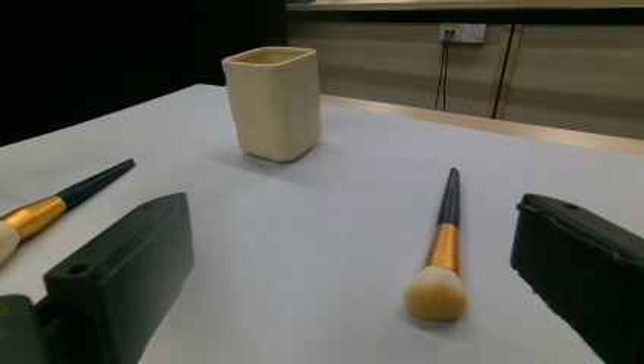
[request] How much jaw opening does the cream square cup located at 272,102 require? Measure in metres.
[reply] 0.096 metres
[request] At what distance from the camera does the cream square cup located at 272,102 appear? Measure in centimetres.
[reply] 32.5 centimetres
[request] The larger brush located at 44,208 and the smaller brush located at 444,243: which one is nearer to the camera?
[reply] the smaller brush
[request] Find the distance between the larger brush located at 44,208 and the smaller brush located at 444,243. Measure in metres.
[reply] 0.336 metres
